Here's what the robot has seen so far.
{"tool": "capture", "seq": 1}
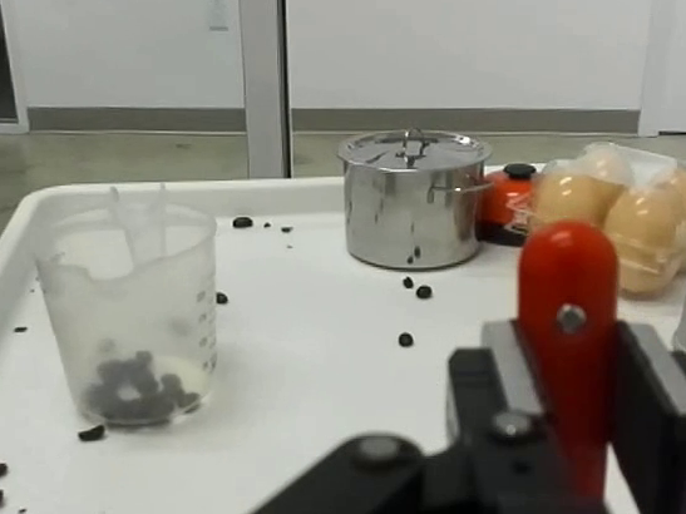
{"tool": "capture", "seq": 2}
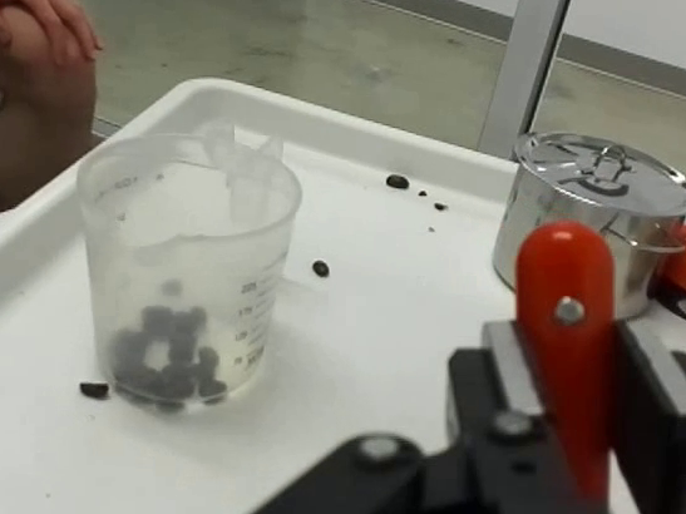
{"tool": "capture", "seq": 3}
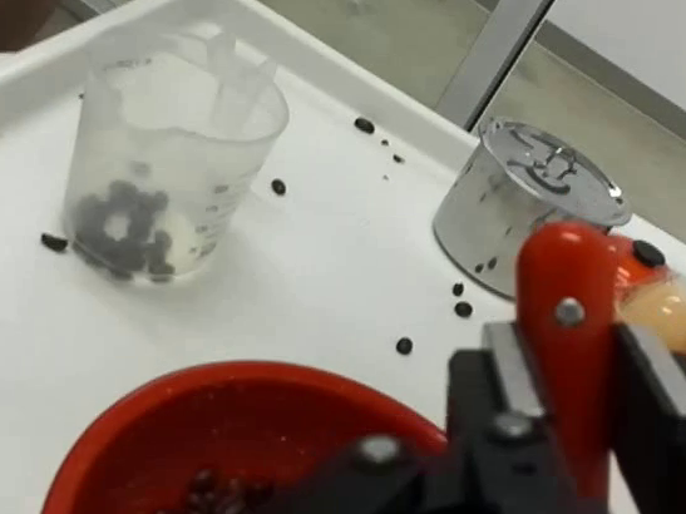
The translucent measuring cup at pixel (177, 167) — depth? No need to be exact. 35 cm
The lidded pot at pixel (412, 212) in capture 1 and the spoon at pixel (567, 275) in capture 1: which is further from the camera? The lidded pot
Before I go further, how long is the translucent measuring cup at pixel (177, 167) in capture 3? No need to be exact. 12 cm
